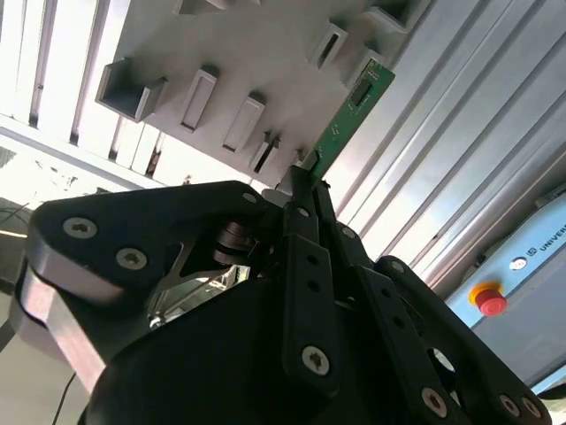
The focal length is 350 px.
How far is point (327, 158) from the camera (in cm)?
16.2
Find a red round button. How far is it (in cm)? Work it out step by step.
Position in the image: (488, 300)
Edge pixels: (479, 292), (501, 313)
Size in pixels = √((501 − 479)² + (313 − 292)²) = 30 px
Physical size ≈ 3.1 cm
Distance from the camera = focal length × physical size ÷ size in pixels = 350 × 3.1 ÷ 30 = 36.2 cm
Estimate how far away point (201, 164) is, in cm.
36.1
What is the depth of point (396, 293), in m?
0.099
